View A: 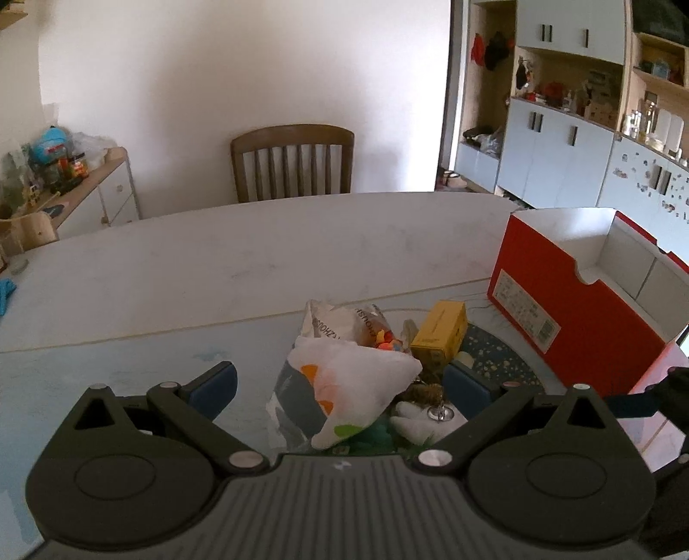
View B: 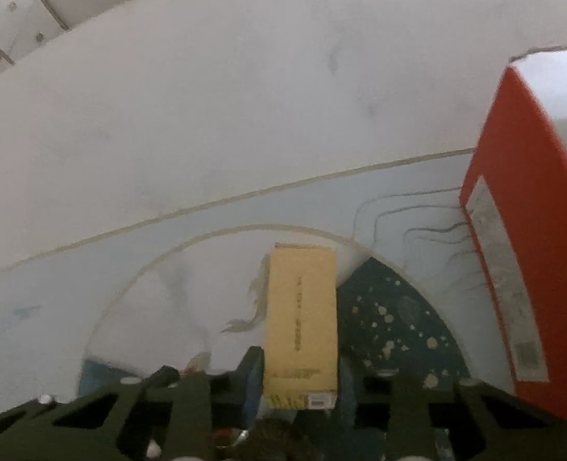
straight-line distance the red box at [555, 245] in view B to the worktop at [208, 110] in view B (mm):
232
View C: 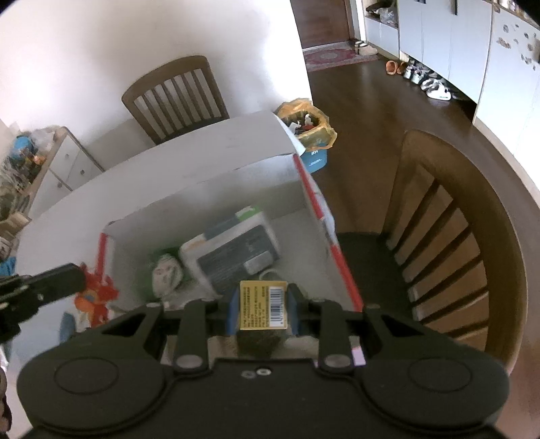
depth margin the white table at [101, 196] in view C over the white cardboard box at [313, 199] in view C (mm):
281
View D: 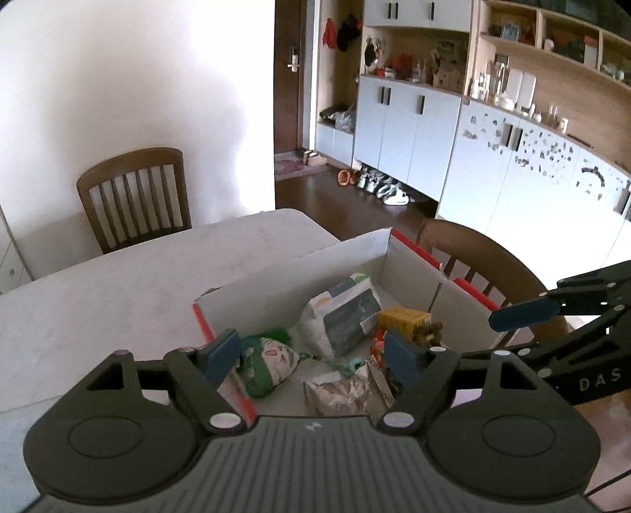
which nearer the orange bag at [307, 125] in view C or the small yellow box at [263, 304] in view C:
small yellow box
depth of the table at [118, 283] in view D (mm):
446
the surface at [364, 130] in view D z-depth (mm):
2247
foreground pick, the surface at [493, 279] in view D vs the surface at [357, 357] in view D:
surface at [357, 357] in view D
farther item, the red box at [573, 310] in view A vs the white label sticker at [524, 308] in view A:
white label sticker
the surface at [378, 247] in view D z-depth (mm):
424
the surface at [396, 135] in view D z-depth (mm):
2007
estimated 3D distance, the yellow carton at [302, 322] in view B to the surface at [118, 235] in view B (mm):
156
